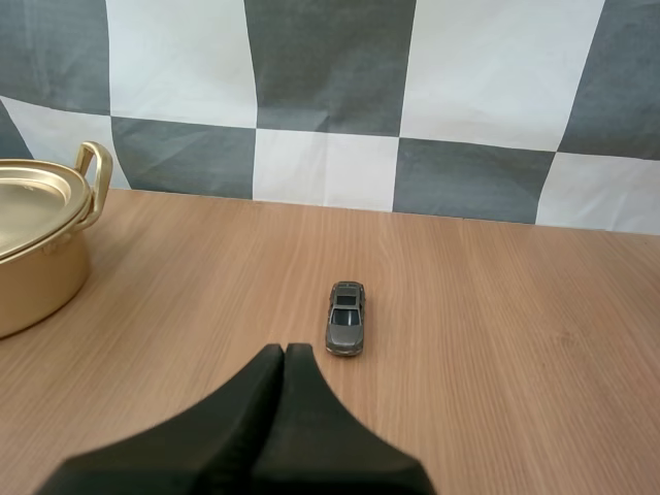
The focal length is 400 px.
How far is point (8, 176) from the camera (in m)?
0.331
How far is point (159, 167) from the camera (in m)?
0.448
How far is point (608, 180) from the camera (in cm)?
40.0
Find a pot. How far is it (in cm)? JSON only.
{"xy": [48, 203], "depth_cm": 30.1}
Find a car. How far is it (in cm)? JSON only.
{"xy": [344, 332], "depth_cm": 27.1}
